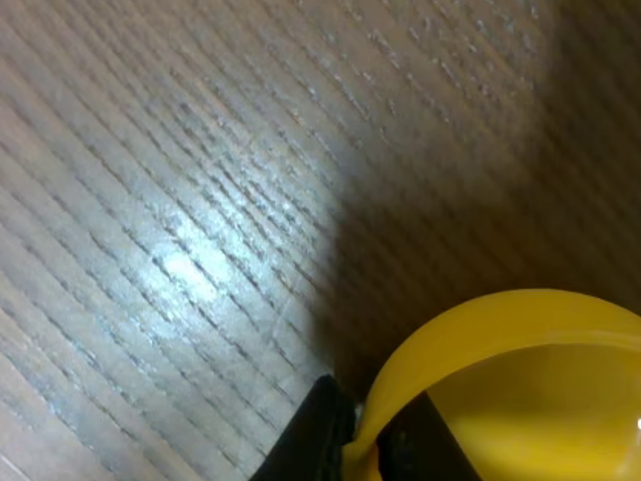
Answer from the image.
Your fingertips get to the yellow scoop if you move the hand 5 centimetres to the right, 1 centimetre down and 0 centimetres forward.
